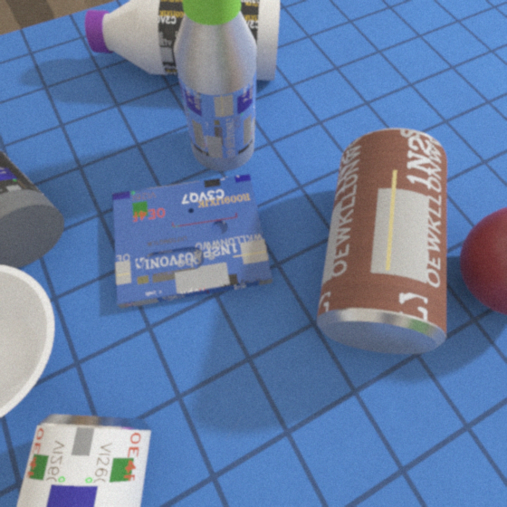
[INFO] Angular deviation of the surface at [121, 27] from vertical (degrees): 40
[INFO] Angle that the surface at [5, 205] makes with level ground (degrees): 13
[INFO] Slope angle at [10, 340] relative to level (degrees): 0
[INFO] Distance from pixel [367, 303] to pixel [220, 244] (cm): 10.9
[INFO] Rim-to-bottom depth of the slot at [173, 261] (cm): 0.3
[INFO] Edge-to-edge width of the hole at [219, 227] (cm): 1.1
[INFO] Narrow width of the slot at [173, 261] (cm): 1.7
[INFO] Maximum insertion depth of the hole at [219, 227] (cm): 0.3
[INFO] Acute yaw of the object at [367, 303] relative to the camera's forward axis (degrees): 10
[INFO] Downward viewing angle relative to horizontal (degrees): 65
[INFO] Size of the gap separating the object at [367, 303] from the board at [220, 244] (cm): 3.3
